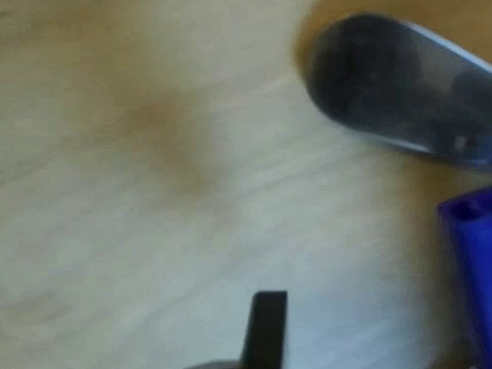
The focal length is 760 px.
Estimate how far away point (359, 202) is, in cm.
17.4
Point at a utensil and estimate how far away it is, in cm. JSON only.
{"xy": [440, 97], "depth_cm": 16.2}
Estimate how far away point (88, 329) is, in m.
0.18
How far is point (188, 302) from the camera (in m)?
0.18
